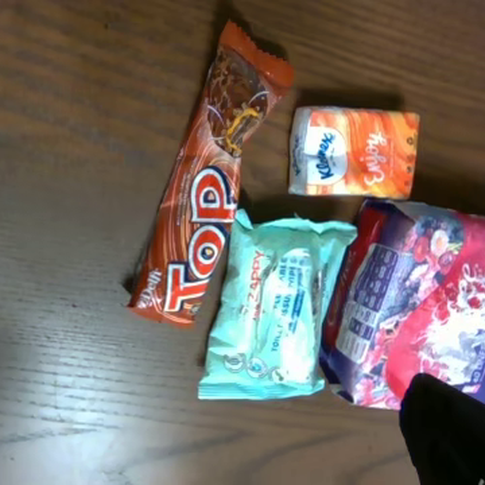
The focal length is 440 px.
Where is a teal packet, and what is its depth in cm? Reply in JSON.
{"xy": [286, 256], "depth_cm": 25.8}
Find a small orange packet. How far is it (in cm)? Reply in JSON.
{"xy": [352, 143], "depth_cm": 25.0}
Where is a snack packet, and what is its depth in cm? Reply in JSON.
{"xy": [447, 270], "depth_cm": 25.1}
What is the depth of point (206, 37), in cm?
25.0
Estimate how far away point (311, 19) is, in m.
0.259
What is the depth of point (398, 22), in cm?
26.9
